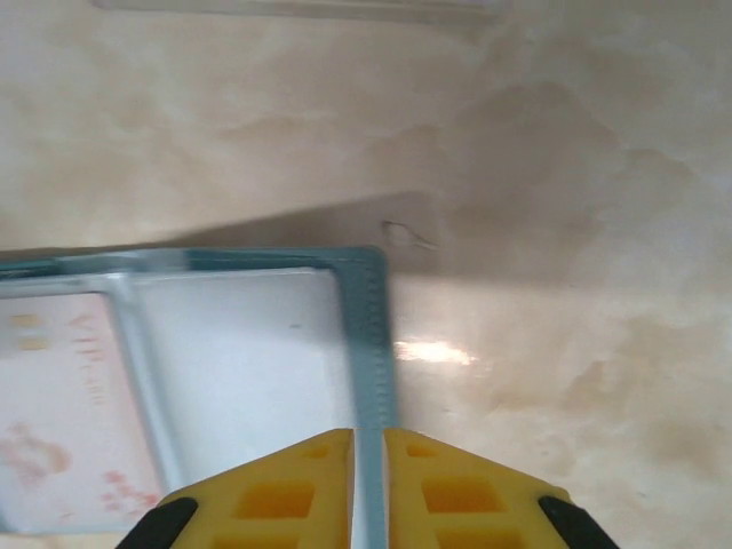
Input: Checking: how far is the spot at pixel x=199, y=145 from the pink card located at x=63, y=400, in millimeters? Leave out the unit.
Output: 94
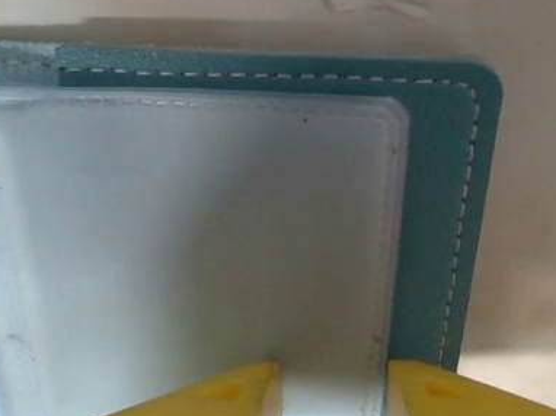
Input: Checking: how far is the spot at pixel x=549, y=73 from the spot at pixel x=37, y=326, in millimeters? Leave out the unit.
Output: 89
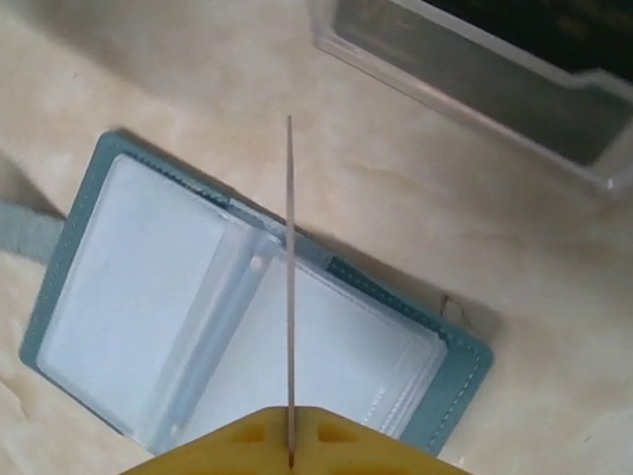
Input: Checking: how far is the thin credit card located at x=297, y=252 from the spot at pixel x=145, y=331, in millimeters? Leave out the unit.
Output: 65
